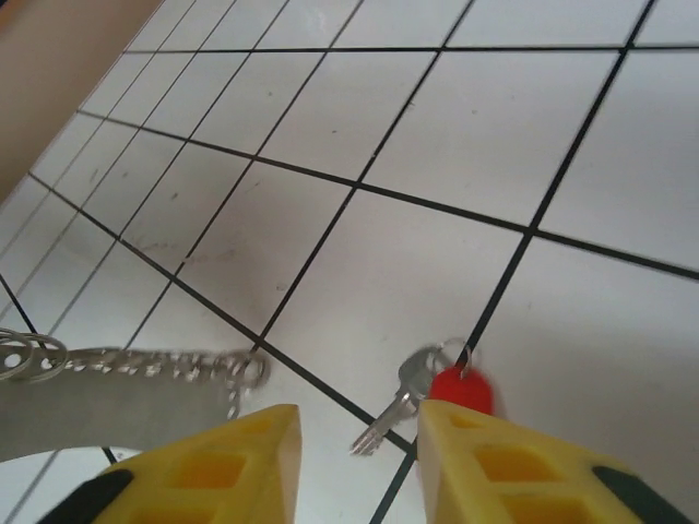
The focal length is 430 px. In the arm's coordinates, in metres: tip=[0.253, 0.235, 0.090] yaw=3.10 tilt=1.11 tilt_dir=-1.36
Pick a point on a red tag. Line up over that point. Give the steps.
Red tag: pixel (470, 392)
Spot straight below the gripper: (463, 472)
Gap right in the picture ≈ 0.009 m
Gap up in the picture ≈ 0.025 m
Picture right, in the arm's axes = (cos(yaw), sin(yaw)) = (cos(3.10), sin(3.10)) = (-0.999, 0.042)
Picture up, in the arm's axes = (-sin(yaw), cos(yaw)) = (-0.042, -0.999)
Move = gap right * picture right + gap up * picture up = 0.009 * (-0.999, 0.042) + 0.025 * (-0.042, -0.999) = (-0.010, -0.025) m
New position = tip + move = (0.253, 0.235) + (-0.010, -0.025) = (0.243, 0.210) m
Length of the move = sqrt((-0.010)^2 + (-0.025)^2) = 0.027 m
Lined up to begin with (within 0.02 m)? 0.027 >= 0.02, so no
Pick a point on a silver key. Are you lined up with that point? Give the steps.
Silver key: pixel (416, 376)
Spot straight below the gripper: (463, 472)
Gap right in the picture ≈ -0.014 m
Gap up in the picture ≈ 0.036 m
Picture right, in the arm's axes = (cos(yaw), sin(yaw)) = (cos(3.10), sin(3.10)) = (-0.999, 0.042)
Picture up, in the arm's axes = (-sin(yaw), cos(yaw)) = (-0.042, -0.999)
Move = gap right * picture right + gap up * picture up = -0.014 * (-0.999, 0.042) + 0.036 * (-0.042, -0.999) = (0.012, -0.037) m
New position = tip + move = (0.253, 0.235) + (0.012, -0.037) = (0.265, 0.198) m
Length of the move = sqrt(0.012^2 + (-0.037)^2) = 0.039 m
Lined up (within 0.02 m)? 0.039 >= 0.02, so no
